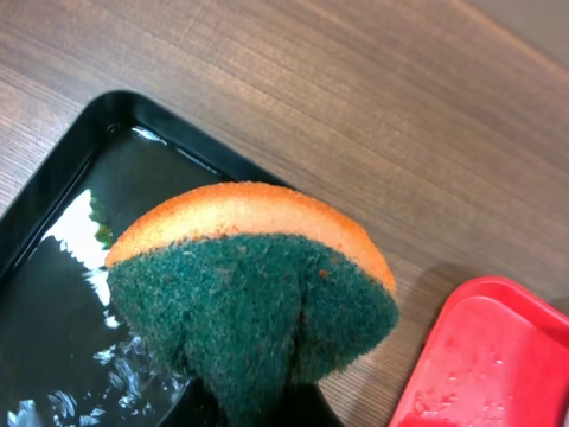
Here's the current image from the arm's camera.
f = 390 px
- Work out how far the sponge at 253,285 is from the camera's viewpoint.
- 0.065 m
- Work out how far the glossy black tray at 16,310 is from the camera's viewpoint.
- 0.219 m
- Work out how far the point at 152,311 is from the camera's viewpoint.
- 0.069 m
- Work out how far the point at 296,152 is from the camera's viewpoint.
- 0.289 m
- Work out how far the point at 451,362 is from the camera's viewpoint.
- 0.288 m
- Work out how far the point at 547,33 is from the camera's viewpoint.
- 0.355 m
